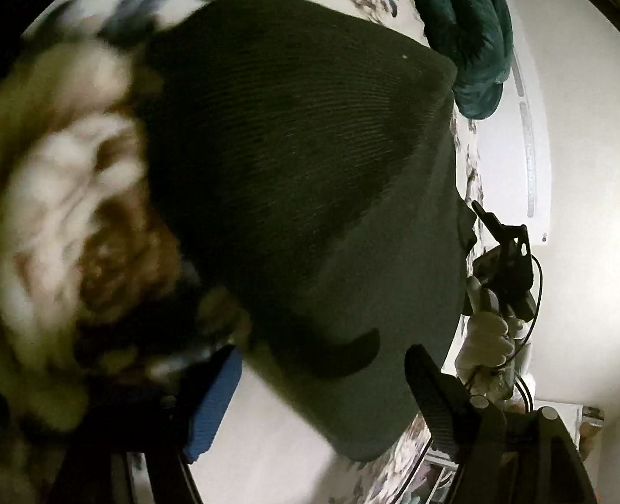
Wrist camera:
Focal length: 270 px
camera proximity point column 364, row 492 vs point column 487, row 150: Point column 364, row 492.
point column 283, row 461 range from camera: 11.4 cm.
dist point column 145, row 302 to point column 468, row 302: 30.0 cm.
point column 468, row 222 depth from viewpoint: 27.6 cm.
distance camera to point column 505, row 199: 119.4 cm.
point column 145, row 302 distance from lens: 6.7 cm.
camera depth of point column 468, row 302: 25.8 cm.
